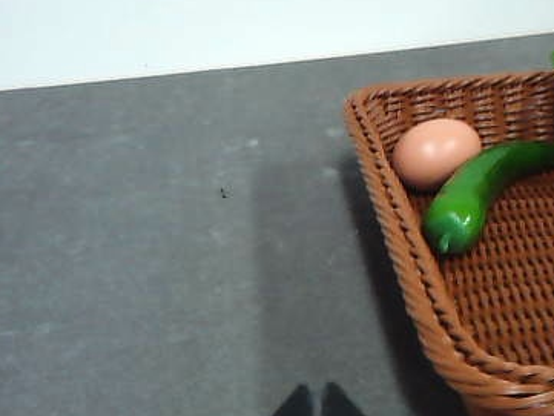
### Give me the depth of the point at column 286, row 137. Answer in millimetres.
I'd say 569 millimetres.

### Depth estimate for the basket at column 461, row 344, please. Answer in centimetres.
The camera is 22.7 centimetres from the basket at column 461, row 344.

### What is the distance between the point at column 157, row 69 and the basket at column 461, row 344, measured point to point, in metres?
Around 0.569 metres, point to point.

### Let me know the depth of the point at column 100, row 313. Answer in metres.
That's 0.374 metres.

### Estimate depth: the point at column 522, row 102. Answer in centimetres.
The point at column 522, row 102 sits about 46.0 centimetres away.

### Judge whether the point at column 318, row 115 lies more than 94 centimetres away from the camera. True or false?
False

